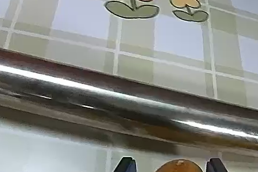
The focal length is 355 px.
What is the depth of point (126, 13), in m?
0.211
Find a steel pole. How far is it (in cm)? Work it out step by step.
Location: (129, 94)
Edges: (146, 137), (158, 87)
Size in pixels = √((158 − 146)² + (137 − 87)²) = 51 px
Real size ≈ 2.3 cm
Distance = focal length × real size / size in pixels = 355 × 2.3 / 51 = 16.0 cm
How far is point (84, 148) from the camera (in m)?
0.157
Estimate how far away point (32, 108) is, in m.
0.139
